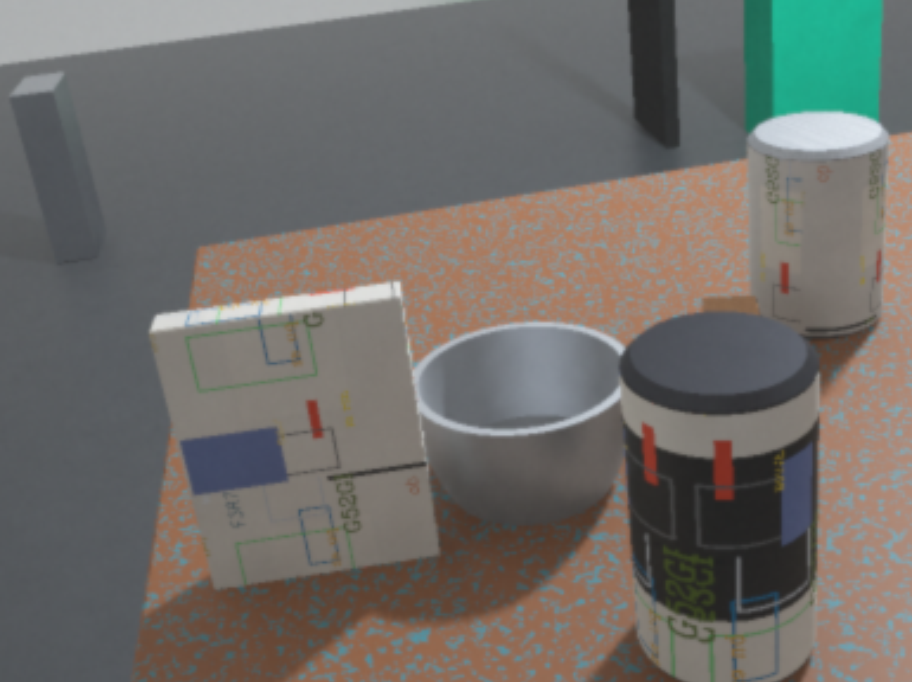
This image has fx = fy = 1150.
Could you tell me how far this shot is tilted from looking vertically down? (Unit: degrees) 63 deg.
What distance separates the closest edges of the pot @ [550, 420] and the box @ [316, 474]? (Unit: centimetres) 0.8 centimetres.
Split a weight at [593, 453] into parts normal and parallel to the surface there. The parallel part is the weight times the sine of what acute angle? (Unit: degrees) 83 deg.
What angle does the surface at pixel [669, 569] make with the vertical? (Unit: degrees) 0 deg.
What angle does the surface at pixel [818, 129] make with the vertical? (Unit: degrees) 90 deg.
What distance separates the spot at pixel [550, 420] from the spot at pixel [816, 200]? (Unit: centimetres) 18.0 centimetres.
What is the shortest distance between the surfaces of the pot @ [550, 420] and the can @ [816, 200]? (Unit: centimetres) 12.9 centimetres.
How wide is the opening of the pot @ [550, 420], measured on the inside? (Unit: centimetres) 9.4 centimetres.
